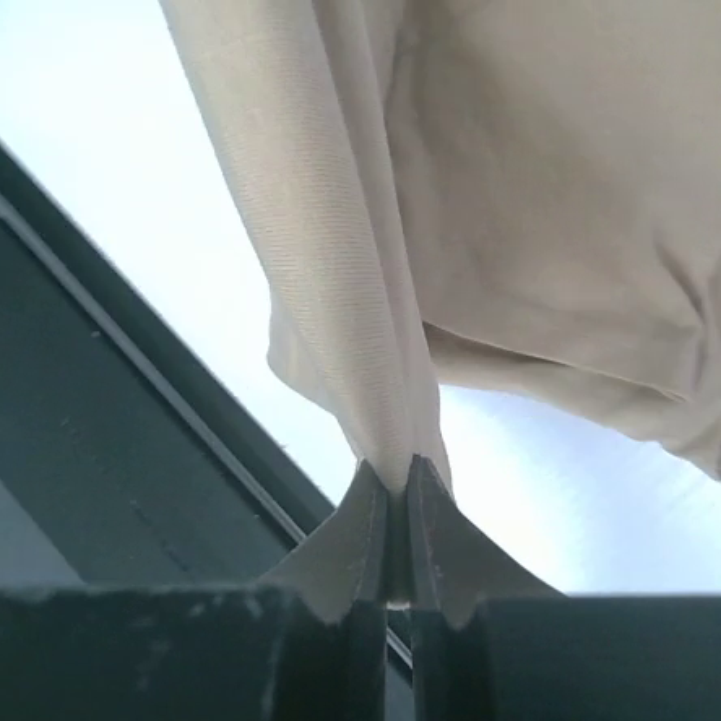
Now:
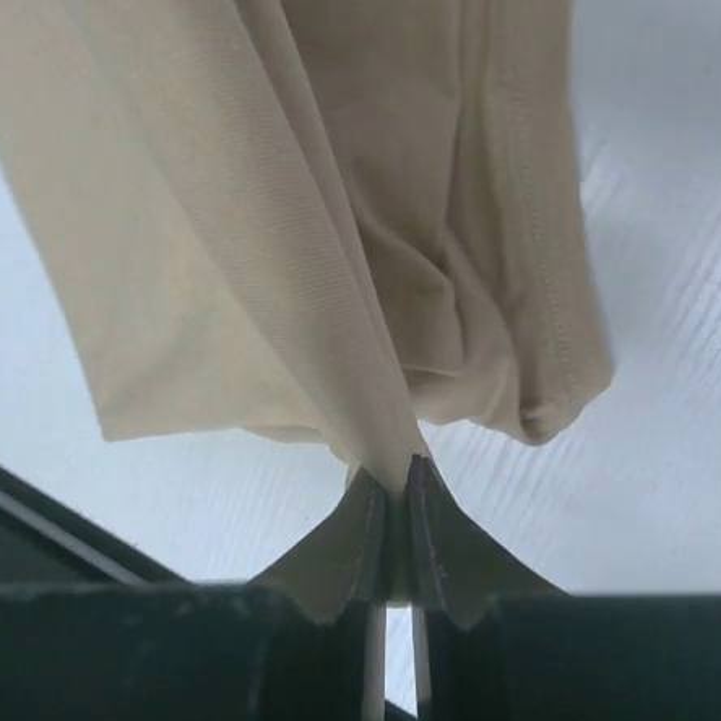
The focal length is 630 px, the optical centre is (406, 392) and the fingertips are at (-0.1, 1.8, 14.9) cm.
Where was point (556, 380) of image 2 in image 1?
out of view
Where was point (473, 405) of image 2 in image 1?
[679, 430]
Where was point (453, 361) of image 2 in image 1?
[685, 390]
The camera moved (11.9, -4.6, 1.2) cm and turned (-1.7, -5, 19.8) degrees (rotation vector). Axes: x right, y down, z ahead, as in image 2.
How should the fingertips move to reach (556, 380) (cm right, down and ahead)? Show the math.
In image 1: out of view, so can't triangulate
Estimated depth ~ 24.0 cm
Right of the camera = (x - centre x) * depth / focal length = (556 - 406) * 24.0 / 630 = 5.7 cm
Down from the camera = (y - centre y) * depth / focal length = (380 - 392) * 24.0 / 630 = -0.5 cm
From the fingertips = (right, down, depth) - fingertips = (5.7, -0.5, 24.0) - (-0.1, 1.8, 14.9) = (5.8, -2.3, 9.1) cm
Between the fingers? no
